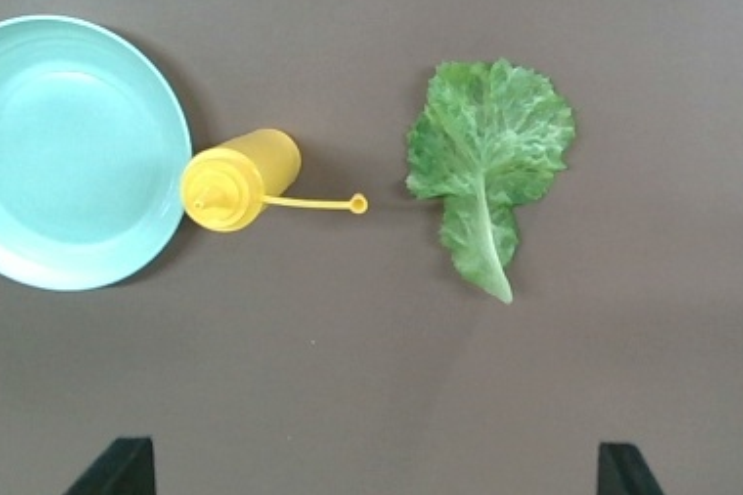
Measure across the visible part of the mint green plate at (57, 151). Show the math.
True span ~ 19.8 cm
Edge pixels: (54, 16), (54, 288)
Span in pixels = 288 - 16 = 272 px
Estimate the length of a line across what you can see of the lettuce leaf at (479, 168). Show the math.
True span ~ 13.9 cm
Edge pixels: (447, 246), (521, 67)
Span in pixels = sqrt((521 - 447)**2 + (246 - 67)**2) = 194 px
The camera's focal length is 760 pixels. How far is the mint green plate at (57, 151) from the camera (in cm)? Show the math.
Distance from the camera = focal length * true span / span in pixels = 760 * 19.8 / 272 = 55.3 cm
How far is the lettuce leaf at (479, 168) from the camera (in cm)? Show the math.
Distance from the camera = focal length * true span / span in pixels = 760 * 13.9 / 194 = 54.5 cm
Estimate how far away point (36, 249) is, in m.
0.56
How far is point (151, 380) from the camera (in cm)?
59.2
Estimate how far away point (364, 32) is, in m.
0.55
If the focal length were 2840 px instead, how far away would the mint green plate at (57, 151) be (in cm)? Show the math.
Distance from the camera = focal length * true span / span in pixels = 2840 * 19.8 / 272 = 206.7 cm
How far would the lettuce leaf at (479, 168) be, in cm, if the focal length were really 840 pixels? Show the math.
Distance from the camera = focal length * true span / span in pixels = 840 * 13.9 / 194 = 60.2 cm
